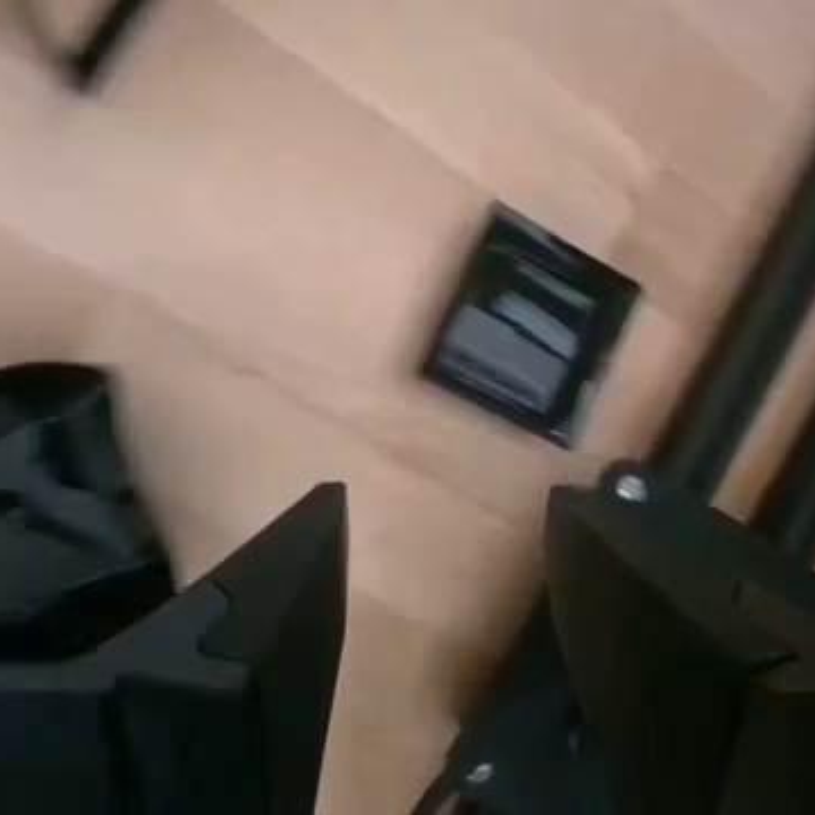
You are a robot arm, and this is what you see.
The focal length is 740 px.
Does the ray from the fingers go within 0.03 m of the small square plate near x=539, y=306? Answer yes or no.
no
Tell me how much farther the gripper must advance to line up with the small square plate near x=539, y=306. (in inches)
about 6.3 in
